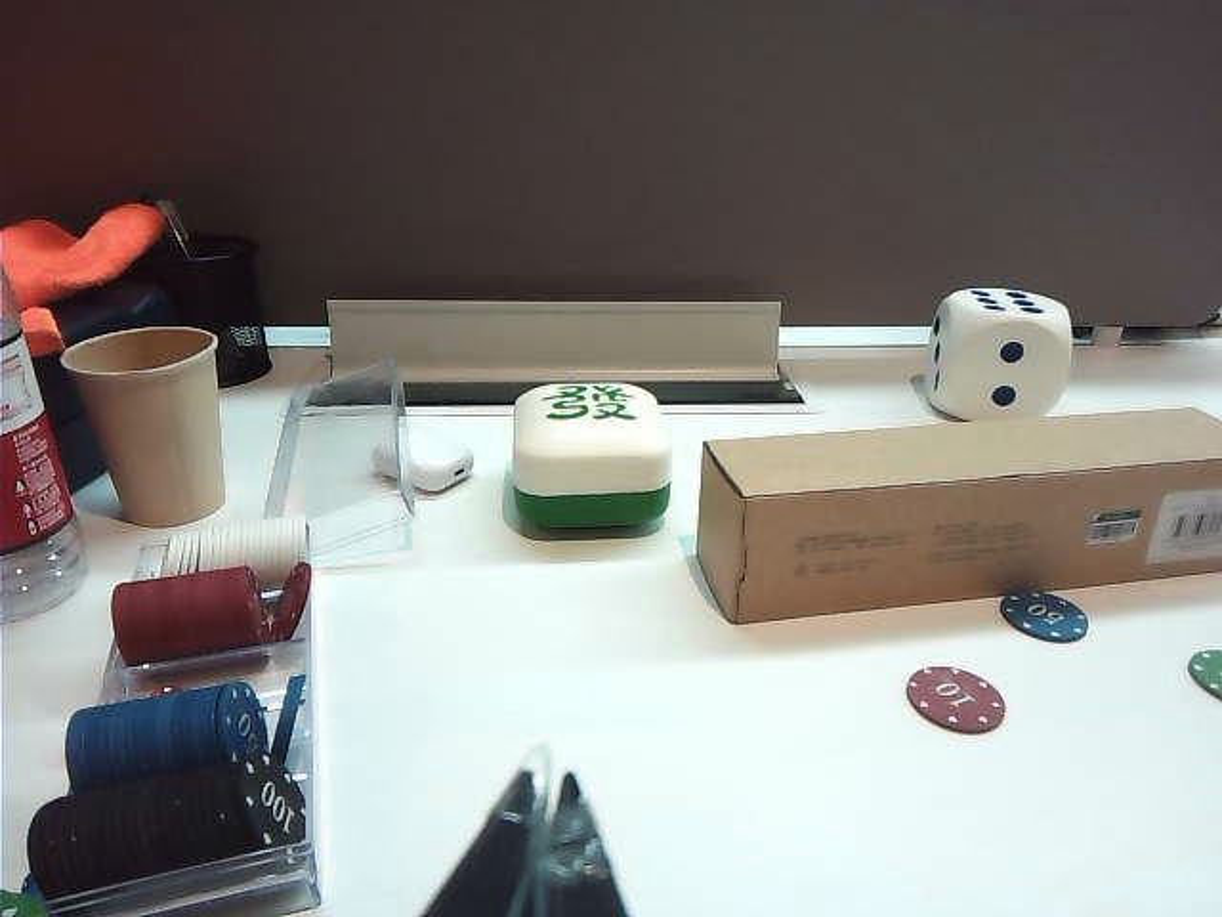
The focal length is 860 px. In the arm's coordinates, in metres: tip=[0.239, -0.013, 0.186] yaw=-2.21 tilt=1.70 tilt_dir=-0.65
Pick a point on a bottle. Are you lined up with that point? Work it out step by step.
Bottle: pixel (33, 497)
Going straight down, the gripper lands: below the image
Offset right in the image ≈ -0.258 m
Offset up in the image ≈ 0.280 m
Image right, in the arm's axes = (cos(yaw), sin(yaw)) = (cos(-2.21), sin(-2.21)) = (-0.597, -0.803)
Image up, in the arm's axes = (-sin(yaw), cos(yaw)) = (0.803, -0.597)
Move = offset right · image right + offset up · image up = -0.258 · (-0.597, -0.803) + 0.280 · (0.803, -0.597) = (0.379, 0.040) m
New position = tip + move = (0.239, -0.013) + (0.379, 0.040) = (0.618, 0.027) m
Length of the move = √(0.379² + 0.040²) = 0.381 m
Lined up (within 0.02 m)? 0.381 ≥ 0.02, so no
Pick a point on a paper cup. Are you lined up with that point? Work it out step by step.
Paper cup: pixel (151, 423)
Going straight down, the gripper lands: below the image
Offset right in the image ≈ -0.239 m
Offset up in the image ≈ 0.350 m
Image right, in the arm's axes = (cos(yaw), sin(yaw)) = (cos(-2.21), sin(-2.21)) = (-0.597, -0.803)
Image up, in the arm's axes = (-sin(yaw), cos(yaw)) = (0.803, -0.597)
Move = offset right · image right + offset up · image up = -0.239 · (-0.597, -0.803) + 0.350 · (0.803, -0.597) = (0.424, -0.017) m
New position = tip + move = (0.239, -0.013) + (0.424, -0.017) = (0.663, -0.030) m
Length of the move = √(0.424² + (-0.017)²) = 0.424 m
Lined up (within 0.02 m)? 0.424 ≥ 0.02, so no
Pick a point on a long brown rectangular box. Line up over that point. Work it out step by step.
Long brown rectangular box: pixel (965, 512)
Going straight down, the gripper lands: below the image
Offset right in the image ≈ 0.164 m
Offset up in the image ≈ 0.295 m
Image right, in the arm's axes = (cos(yaw), sin(yaw)) = (cos(-2.21), sin(-2.21)) = (-0.597, -0.803)
Image up, in the arm's axes = (-sin(yaw), cos(yaw)) = (0.803, -0.597)
Move = offset right · image right + offset up · image up = 0.164 · (-0.597, -0.803) + 0.295 · (0.803, -0.597) = (0.139, -0.308) m
New position = tip + move = (0.239, -0.013) + (0.139, -0.308) = (0.378, -0.321) m
Length of the move = √(0.139² + (-0.308)²) = 0.338 m
Lined up to begin with (within 0.02 m)? 0.338 ≥ 0.02, so no
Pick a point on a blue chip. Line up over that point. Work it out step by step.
Blue chip: pixel (1045, 616)
Going straight down, the gripper lands: below the image
Offset right in the image ≈ 0.203 m
Offset up in the image ≈ 0.283 m
Image right, in the arm's axes = (cos(yaw), sin(yaw)) = (cos(-2.21), sin(-2.21)) = (-0.597, -0.803)
Image up, in the arm's axes = (-sin(yaw), cos(yaw)) = (0.803, -0.597)
Move = offset right · image right + offset up · image up = 0.203 · (-0.597, -0.803) + 0.283 · (0.803, -0.597) = (0.106, -0.332) m
New position = tip + move = (0.239, -0.013) + (0.106, -0.332) = (0.345, -0.345) m
Length of the move = √(0.106² + (-0.332)²) = 0.349 m
Lined up to begin with (within 0.02 m)? 0.349 ≥ 0.02, so no
